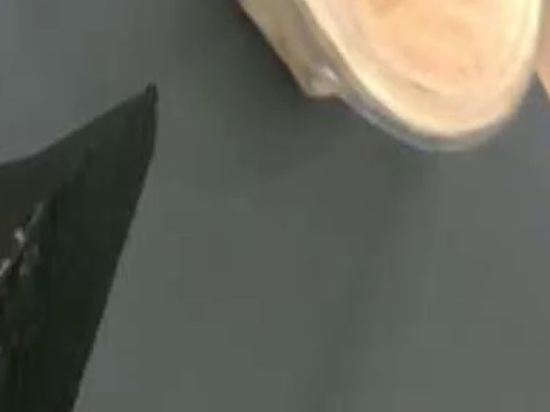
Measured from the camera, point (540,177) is 41 centimetres away.
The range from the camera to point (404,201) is 31 centimetres.
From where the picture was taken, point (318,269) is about 26 centimetres away.
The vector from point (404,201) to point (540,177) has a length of 15 centimetres.
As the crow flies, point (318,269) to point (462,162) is 12 centimetres.
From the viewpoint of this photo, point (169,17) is 24 centimetres away.
